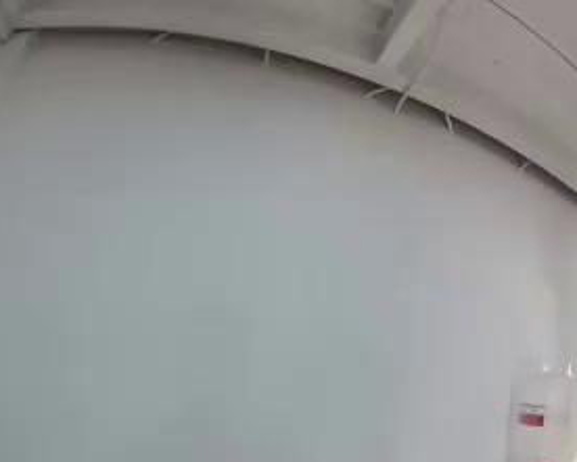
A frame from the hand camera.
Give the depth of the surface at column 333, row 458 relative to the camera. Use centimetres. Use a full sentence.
From where the picture was taken, the surface at column 333, row 458 is about 88 cm away.
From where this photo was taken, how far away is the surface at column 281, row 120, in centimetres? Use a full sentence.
Along the camera's viewing axis, the surface at column 281, row 120 is 142 cm out.
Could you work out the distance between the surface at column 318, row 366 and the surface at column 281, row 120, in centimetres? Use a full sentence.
The real-world distance between the surface at column 318, row 366 and the surface at column 281, row 120 is approximately 104 cm.
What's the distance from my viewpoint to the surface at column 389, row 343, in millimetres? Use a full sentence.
Relative to the camera, the surface at column 389, row 343 sits at a depth of 1111 mm.
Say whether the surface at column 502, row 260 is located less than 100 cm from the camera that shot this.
No.
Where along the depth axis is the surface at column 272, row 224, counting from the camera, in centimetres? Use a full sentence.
In this image, the depth of the surface at column 272, row 224 is roughly 119 cm.
